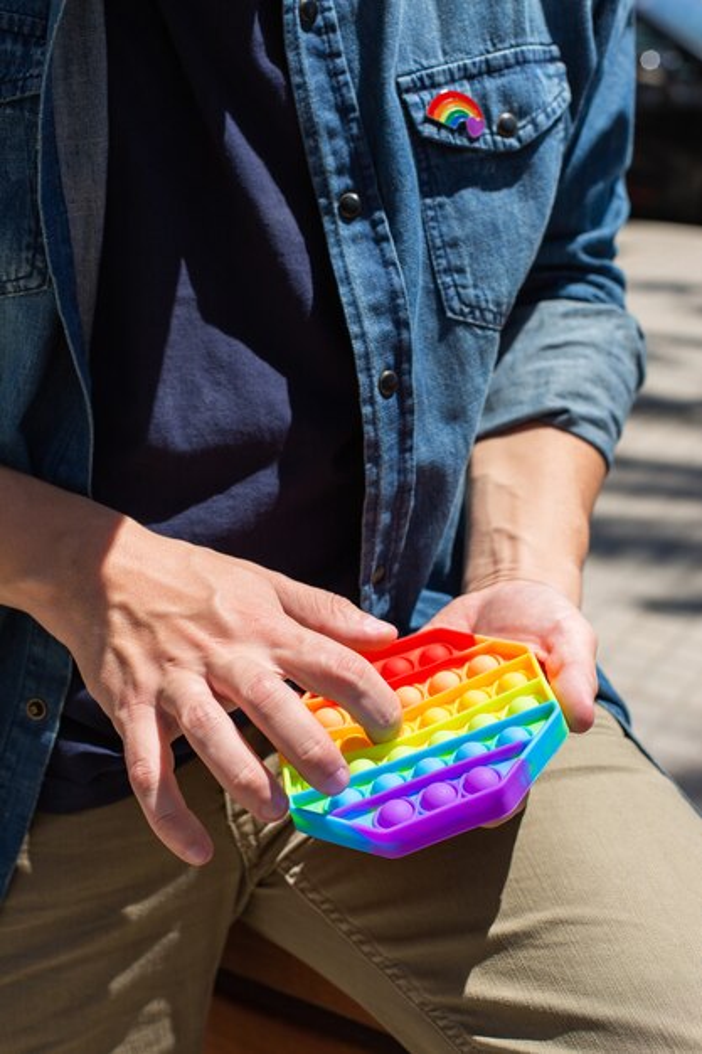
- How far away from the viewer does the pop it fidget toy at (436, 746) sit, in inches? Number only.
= 41.2
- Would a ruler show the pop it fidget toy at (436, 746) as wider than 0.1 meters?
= yes
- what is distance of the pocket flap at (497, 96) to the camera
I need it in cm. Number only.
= 120.6
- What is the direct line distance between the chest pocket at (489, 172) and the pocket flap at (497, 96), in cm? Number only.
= 4.0
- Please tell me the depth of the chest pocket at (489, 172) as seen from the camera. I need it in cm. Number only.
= 120.2
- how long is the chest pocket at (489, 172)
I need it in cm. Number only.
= 14.0
